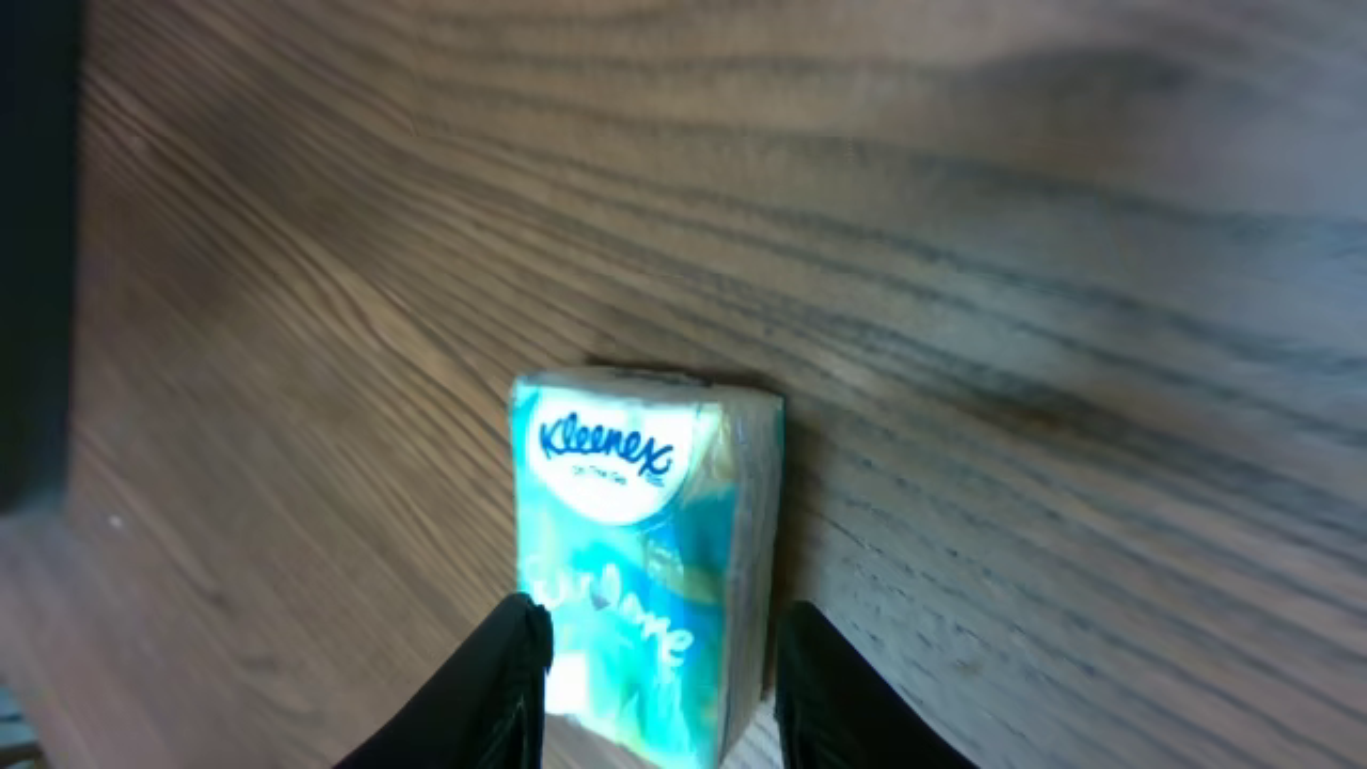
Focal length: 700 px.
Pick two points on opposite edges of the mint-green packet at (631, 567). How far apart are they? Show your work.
True span ≈ 5.1 cm
Opposite edges: (520, 564), (770, 572)
Span in pixels = √((770 − 520)² + (572 − 564)²) = 250 px
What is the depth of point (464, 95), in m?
0.17
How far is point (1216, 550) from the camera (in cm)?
10.8
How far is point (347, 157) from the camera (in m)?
0.20
